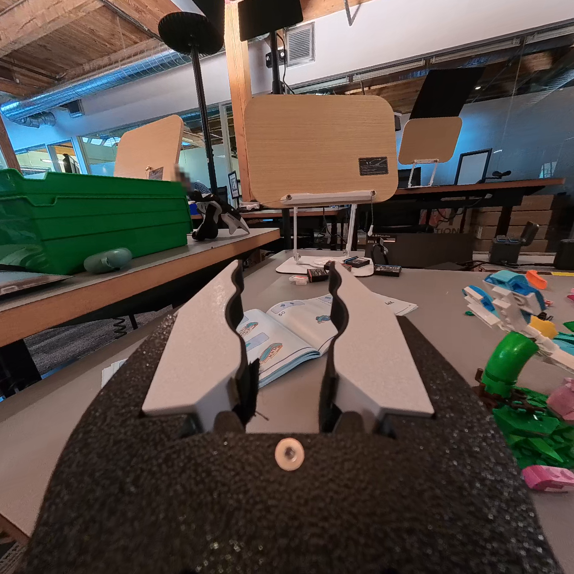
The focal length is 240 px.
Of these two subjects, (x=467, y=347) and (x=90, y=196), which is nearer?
(x=467, y=347)

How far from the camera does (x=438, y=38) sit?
2.815 m

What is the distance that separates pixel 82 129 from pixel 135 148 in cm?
627.1

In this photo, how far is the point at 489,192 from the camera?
1.479 metres

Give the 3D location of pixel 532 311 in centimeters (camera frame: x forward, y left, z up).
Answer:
(12.4, -12.7, -1.3)

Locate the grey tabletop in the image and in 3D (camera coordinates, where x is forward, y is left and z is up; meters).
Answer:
[435,310], at (0.348, -0.214, -0.034)

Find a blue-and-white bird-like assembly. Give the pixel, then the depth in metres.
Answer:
(503,298), 0.130 metres

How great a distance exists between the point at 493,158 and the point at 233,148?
3.759 metres

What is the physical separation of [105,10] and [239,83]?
2.723 m

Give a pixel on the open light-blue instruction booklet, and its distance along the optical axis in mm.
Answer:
[279, 338], 274 mm

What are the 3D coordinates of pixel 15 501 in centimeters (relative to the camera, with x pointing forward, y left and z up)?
(14.4, 16.2, -12.8)

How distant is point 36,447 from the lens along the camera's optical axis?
17.6 centimetres

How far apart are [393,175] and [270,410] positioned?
0.575 meters

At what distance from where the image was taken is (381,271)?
1.669 feet

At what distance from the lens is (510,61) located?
2.738 m

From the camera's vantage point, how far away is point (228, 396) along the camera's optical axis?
0.069 meters

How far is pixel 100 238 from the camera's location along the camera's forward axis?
0.364 metres

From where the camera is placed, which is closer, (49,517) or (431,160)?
(49,517)

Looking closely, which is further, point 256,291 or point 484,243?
point 484,243

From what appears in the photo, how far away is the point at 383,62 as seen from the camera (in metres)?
3.062
